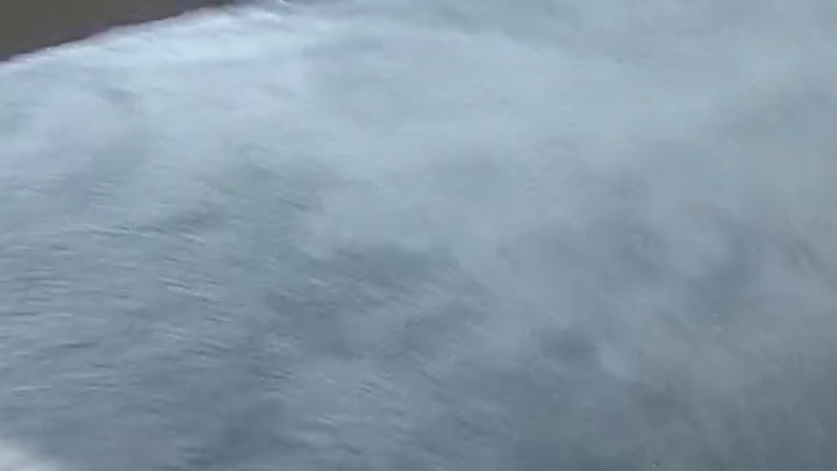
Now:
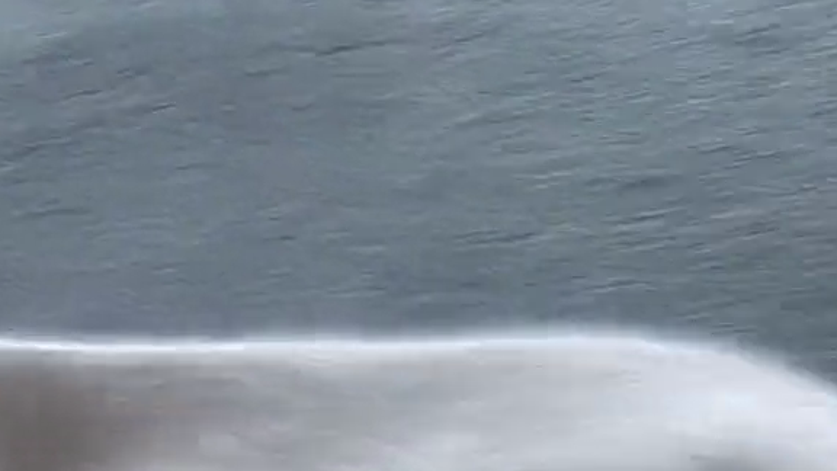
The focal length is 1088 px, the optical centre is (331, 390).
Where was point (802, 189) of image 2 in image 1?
[209, 323]
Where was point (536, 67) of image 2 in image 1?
[14, 278]
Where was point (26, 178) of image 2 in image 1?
out of view
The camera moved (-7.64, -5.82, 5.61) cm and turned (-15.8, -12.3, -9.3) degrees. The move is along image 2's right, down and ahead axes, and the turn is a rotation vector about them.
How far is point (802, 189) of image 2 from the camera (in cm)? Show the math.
Match in image 1: (209, 323)
Lens distortion: too large to triangulate
Depth by eye ≈ 25.3 cm
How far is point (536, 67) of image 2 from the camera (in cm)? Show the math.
Match in image 1: (14, 278)
Lens distortion: too large to triangulate
Depth by eye ≈ 30.1 cm
